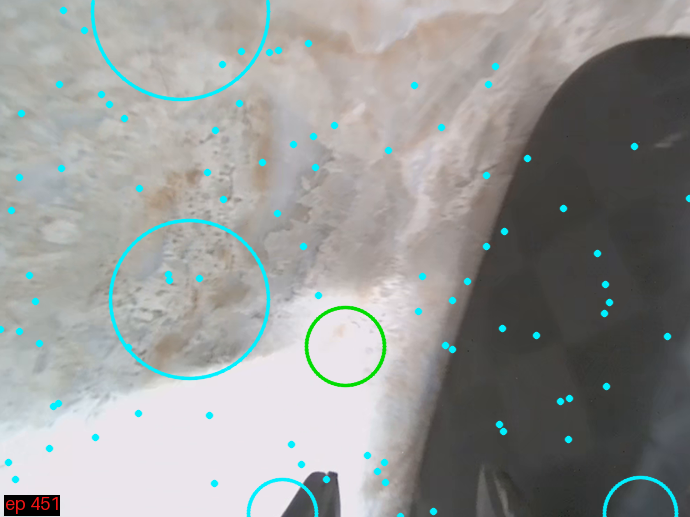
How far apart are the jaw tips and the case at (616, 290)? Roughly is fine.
58mm.
